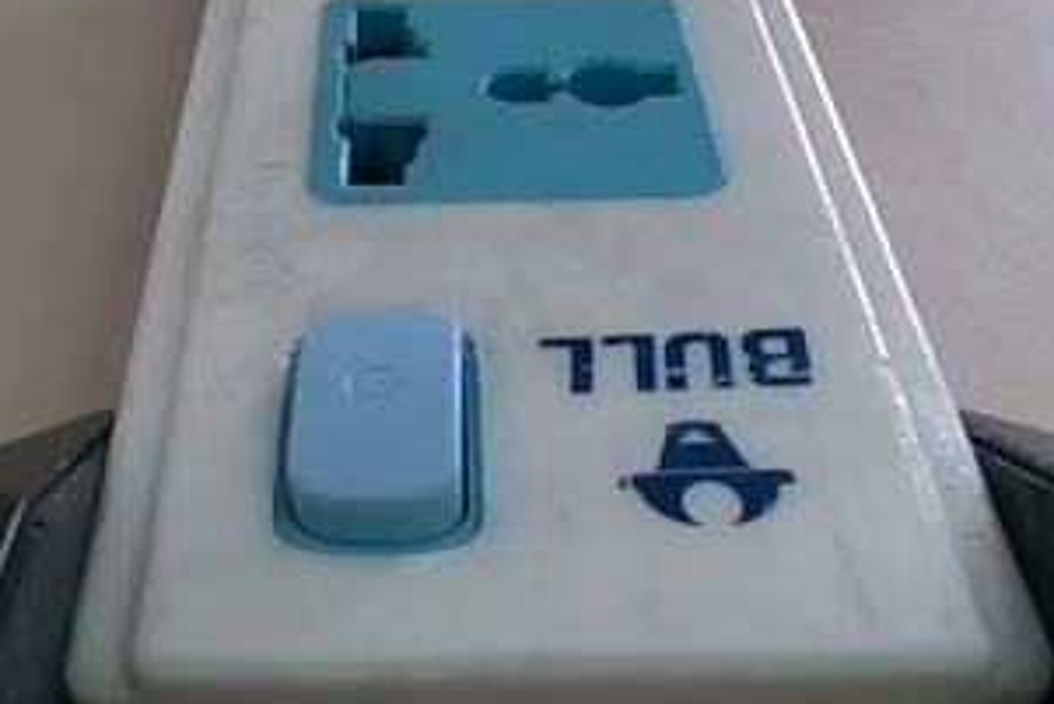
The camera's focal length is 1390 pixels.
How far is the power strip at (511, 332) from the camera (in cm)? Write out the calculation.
Physical span ≈ 5.9 cm
Edges: (112, 454), (876, 222)
Apparent span = √((876 - 112)² + (454 - 222)²) = 798 px
Distance from the camera = focal length × physical span / apparent span = 1390 × 5.9 / 798 = 10.3 cm
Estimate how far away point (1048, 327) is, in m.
0.155
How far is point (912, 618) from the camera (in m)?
0.077
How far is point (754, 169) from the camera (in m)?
0.110
